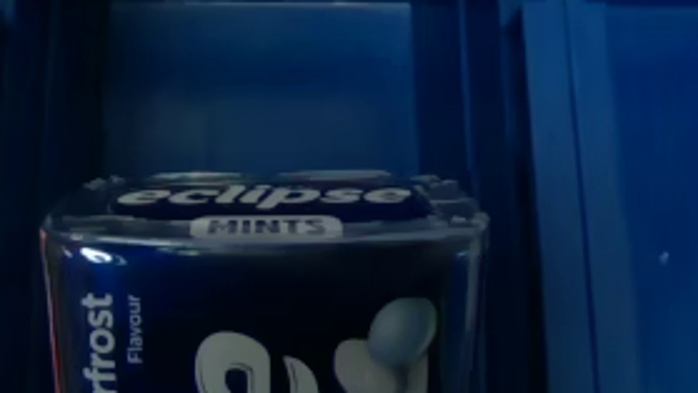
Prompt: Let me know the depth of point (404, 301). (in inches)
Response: Approx. 2.8 inches

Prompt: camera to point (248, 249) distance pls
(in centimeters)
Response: Approx. 6.9 centimeters

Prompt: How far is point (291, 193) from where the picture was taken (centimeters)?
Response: Approx. 7.9 centimeters

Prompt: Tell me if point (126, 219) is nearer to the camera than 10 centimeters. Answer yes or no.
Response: Yes

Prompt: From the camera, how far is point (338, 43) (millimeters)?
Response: Approx. 213 millimeters

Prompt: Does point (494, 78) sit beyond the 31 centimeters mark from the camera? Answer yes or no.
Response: No

